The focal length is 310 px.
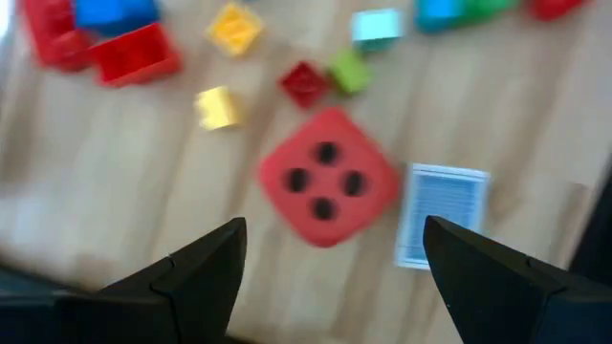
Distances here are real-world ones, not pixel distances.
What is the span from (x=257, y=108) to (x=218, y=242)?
0.703 feet

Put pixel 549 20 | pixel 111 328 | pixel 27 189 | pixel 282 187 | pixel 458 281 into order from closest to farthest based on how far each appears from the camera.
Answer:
pixel 111 328, pixel 458 281, pixel 282 187, pixel 549 20, pixel 27 189

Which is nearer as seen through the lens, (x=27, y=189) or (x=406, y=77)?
(x=406, y=77)

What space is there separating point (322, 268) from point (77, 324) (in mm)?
268

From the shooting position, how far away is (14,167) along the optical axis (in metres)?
0.295

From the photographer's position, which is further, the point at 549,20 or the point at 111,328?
the point at 549,20

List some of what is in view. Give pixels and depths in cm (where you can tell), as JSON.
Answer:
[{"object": "blue-backed card pack", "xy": [442, 211]}, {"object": "red die", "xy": [327, 179], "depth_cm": 20.4}]

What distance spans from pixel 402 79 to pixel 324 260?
0.179 m

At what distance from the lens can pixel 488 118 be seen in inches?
10.81

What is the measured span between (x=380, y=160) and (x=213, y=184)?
0.160 m

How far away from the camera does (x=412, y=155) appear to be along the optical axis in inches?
11.03

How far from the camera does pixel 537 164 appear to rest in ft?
0.906

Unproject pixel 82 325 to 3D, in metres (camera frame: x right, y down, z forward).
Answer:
(-0.028, 0.019, 0.038)

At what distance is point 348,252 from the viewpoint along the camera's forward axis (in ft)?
0.952

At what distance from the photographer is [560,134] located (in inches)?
10.74

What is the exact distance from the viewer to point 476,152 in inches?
10.93

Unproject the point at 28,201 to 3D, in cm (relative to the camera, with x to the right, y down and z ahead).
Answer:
(-27.2, 2.5, 29.7)

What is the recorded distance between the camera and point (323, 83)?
254 mm
